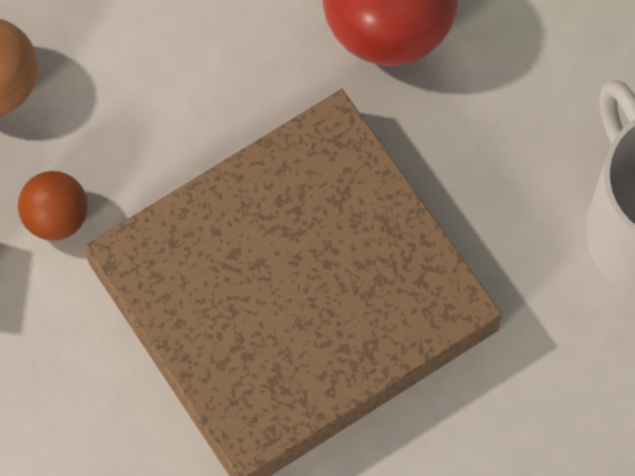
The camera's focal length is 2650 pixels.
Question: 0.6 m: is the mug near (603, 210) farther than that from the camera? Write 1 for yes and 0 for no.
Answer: 1

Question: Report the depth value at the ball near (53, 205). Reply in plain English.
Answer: Maybe 1.48 m.

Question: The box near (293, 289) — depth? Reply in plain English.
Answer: Roughly 1.47 m from the viewpoint.

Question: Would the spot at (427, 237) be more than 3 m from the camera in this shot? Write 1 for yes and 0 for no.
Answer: 0

